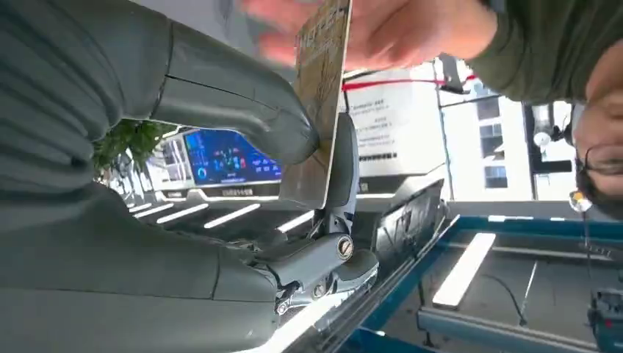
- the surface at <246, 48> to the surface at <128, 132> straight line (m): 1.84
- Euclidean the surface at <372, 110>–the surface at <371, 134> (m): 0.40
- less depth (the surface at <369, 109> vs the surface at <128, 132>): surface at <128, 132>
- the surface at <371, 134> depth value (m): 5.35
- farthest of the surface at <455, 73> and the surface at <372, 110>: surface at <372, 110>
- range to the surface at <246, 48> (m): 1.24
